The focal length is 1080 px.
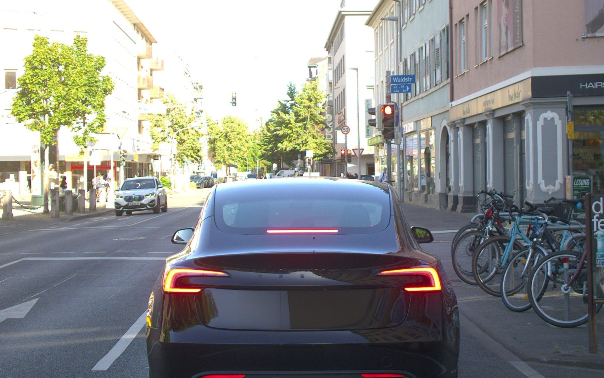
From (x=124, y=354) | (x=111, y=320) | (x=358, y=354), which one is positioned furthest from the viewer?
(x=111, y=320)

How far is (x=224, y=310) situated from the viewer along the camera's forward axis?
5774mm

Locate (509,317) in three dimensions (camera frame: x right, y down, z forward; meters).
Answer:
(2.14, 1.33, 11.00)

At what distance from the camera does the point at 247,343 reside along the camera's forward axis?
5.65 meters

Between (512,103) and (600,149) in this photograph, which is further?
(600,149)

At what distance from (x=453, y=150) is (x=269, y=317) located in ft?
124

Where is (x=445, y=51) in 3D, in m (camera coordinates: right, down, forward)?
(5.79, -5.28, 42.91)

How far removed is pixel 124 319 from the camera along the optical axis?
11.0 m

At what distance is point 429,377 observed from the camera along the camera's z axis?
5.77 meters

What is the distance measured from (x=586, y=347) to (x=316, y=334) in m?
4.15

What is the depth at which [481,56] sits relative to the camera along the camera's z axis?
117 feet

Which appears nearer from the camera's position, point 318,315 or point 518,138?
point 318,315

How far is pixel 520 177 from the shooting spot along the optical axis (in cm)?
3230

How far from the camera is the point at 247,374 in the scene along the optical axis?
5.65 metres

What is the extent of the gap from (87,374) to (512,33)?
79.7ft

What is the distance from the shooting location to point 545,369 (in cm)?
833

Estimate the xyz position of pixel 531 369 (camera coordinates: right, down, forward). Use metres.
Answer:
(1.76, 1.40, 8.23)

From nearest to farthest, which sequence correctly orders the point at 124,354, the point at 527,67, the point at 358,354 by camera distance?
the point at 358,354
the point at 124,354
the point at 527,67

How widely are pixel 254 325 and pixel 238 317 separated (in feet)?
0.35

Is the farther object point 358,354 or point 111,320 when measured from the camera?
point 111,320

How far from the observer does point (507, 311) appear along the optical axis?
11.5 metres

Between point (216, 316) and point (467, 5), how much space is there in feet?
111

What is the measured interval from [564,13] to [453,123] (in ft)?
48.9
